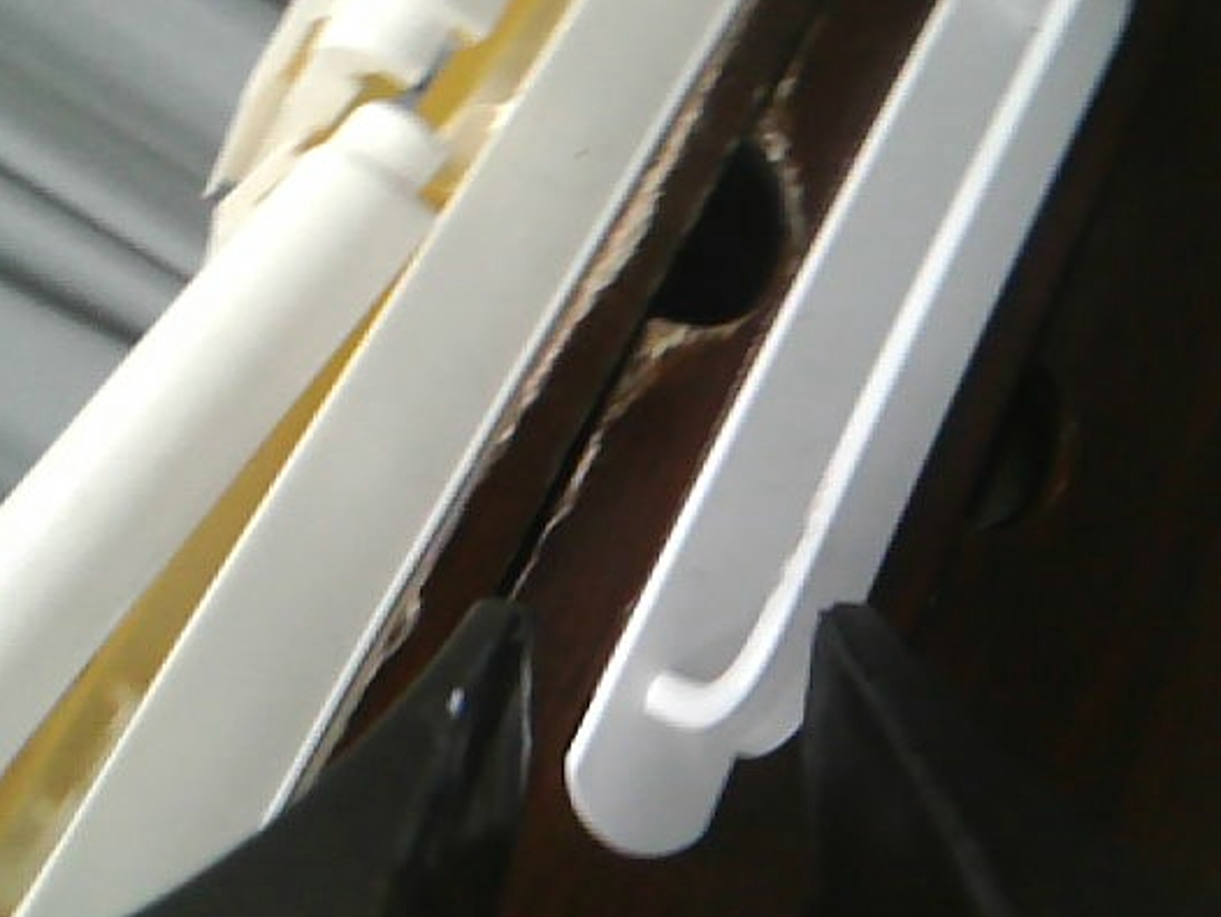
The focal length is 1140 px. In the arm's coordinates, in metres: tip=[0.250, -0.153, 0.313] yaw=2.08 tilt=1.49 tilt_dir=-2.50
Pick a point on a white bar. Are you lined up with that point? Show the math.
White bar: at (899, 289)
Where the gripper would land if it went straight down: (663, 683)
Error right in the picture ≈ 0.020 m
Error up in the picture ≈ 0.105 m
Picture right, in the arm's axes = (cos(yaw), sin(yaw)) = (cos(2.08), sin(2.08)) = (-0.487, 0.873)
Picture up, in the arm's axes = (-sin(yaw), cos(yaw)) = (-0.873, -0.487)
Move = error right × picture right + error up × picture up = 0.020 × (-0.487, 0.873) + 0.105 × (-0.873, -0.487) = (-0.101, -0.034) m
New position = tip + move = (0.250, -0.153) + (-0.101, -0.034) = (0.149, -0.187) m
Distance to move = √((-0.101)² + (-0.034)²) = 0.107 m
Lined up (within 0.02 m)? 0.107 ≥ 0.02, so no
